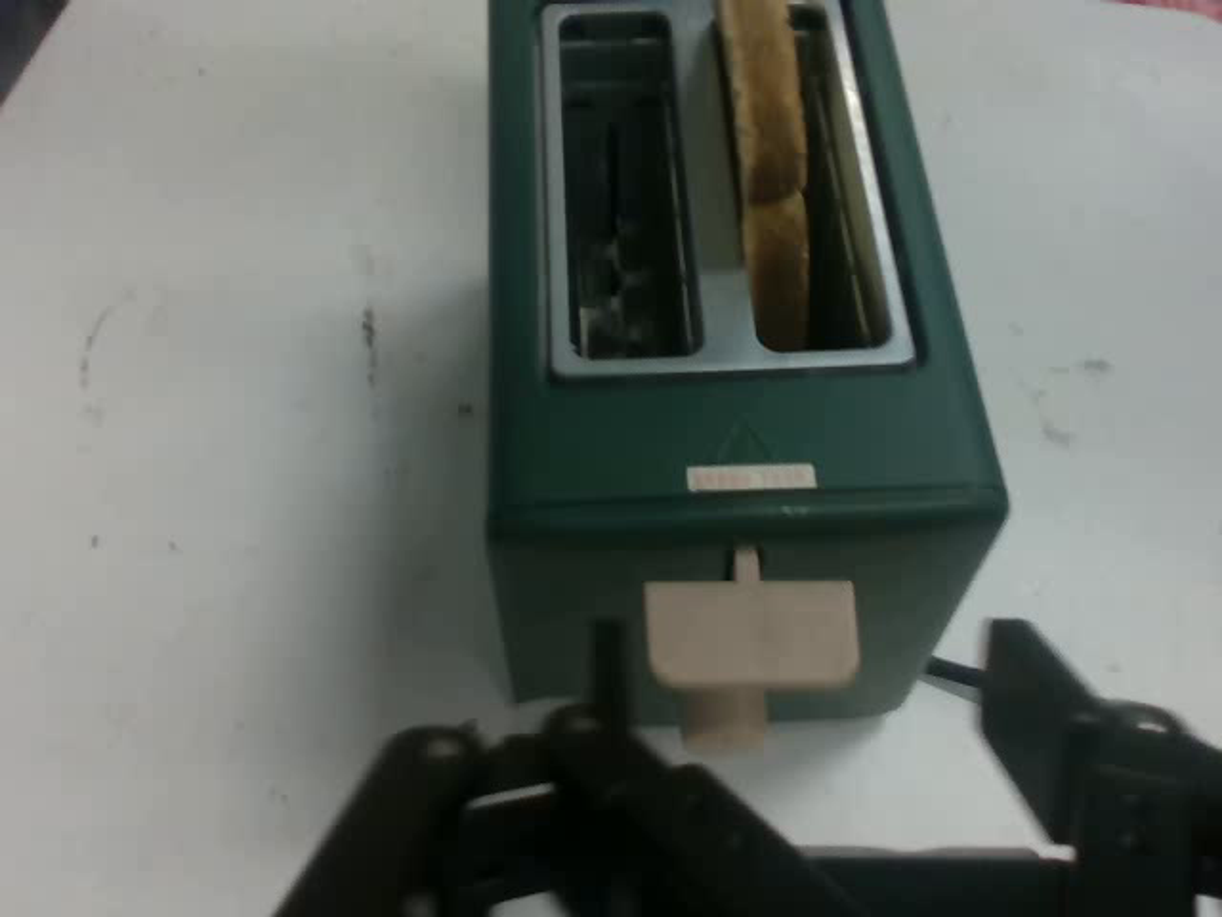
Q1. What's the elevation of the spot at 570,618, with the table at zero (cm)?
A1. 10.9 centimeters

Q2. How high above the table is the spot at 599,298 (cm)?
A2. 6.3 centimeters

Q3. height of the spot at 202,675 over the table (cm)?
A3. 0.0 centimeters

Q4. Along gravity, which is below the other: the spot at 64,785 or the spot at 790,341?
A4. the spot at 64,785

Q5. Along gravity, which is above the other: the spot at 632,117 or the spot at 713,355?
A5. the spot at 713,355

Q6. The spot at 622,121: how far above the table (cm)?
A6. 12.3 centimeters

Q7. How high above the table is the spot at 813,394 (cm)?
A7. 16.3 centimeters

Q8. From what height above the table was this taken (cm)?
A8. 40.1 centimeters

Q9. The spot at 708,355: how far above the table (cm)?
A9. 16.3 centimeters

